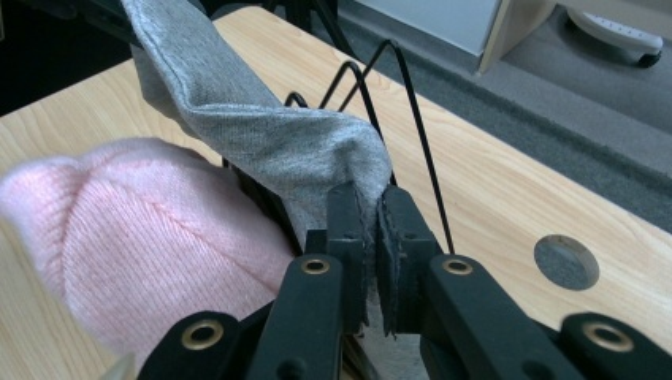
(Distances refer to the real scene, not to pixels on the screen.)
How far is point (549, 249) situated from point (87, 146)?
471 mm

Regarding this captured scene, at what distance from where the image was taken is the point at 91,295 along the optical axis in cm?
9.3

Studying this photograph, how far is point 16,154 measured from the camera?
371 millimetres

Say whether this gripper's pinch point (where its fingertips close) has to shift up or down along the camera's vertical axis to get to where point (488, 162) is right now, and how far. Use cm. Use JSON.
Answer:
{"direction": "up", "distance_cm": 3.7}

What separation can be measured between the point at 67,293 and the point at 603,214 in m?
0.380

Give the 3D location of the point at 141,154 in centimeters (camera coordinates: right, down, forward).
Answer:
(-6.5, -1.2, 11.5)

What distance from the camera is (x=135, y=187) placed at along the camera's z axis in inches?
3.90

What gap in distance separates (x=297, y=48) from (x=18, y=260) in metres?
0.384

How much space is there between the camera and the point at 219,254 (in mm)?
103

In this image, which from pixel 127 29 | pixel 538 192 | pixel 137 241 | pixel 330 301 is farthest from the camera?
pixel 538 192

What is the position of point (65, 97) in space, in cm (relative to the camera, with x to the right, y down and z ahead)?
(-33.6, -11.7, 42.6)

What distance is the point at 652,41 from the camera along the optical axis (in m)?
1.283

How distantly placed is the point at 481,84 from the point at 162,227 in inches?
56.67

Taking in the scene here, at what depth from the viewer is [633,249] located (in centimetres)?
28.6

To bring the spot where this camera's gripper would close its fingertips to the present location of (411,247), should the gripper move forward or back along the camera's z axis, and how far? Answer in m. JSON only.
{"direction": "back", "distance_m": 0.035}

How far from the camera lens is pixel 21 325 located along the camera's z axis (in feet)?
0.867

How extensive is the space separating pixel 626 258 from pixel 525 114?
3.557 feet

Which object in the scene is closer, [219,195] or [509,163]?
[219,195]

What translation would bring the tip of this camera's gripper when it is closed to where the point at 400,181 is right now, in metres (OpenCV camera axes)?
(0.055, -0.018, 0.222)

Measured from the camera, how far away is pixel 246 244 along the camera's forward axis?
0.108 meters

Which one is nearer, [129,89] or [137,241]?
[137,241]

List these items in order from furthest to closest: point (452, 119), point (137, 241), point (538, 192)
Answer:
point (452, 119) → point (538, 192) → point (137, 241)

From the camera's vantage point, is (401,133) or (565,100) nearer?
(401,133)

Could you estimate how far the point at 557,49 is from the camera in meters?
1.436

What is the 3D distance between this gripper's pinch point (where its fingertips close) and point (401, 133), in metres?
0.276

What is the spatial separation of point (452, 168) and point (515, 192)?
0.062m

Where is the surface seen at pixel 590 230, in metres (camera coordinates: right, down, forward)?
(0.223, 0.034, 0.298)
